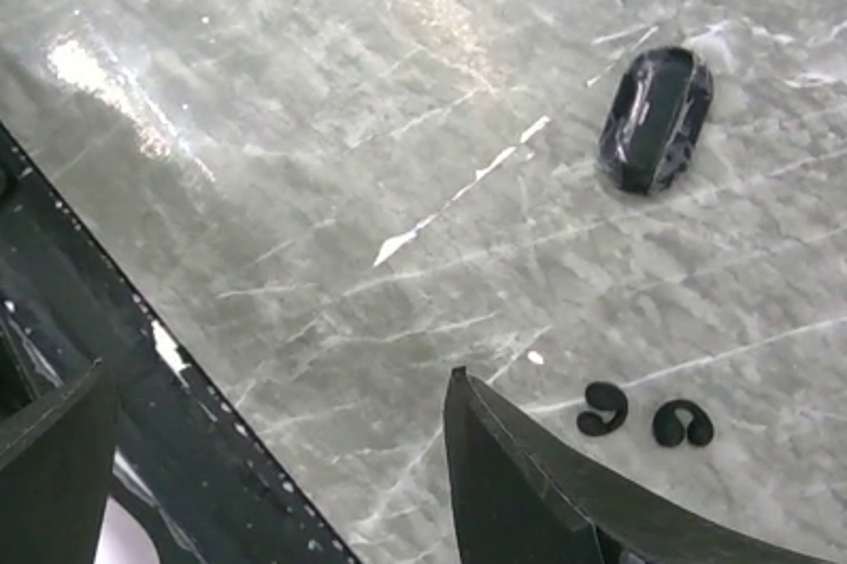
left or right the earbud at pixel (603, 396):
right
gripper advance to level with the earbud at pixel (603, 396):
0.133 meters
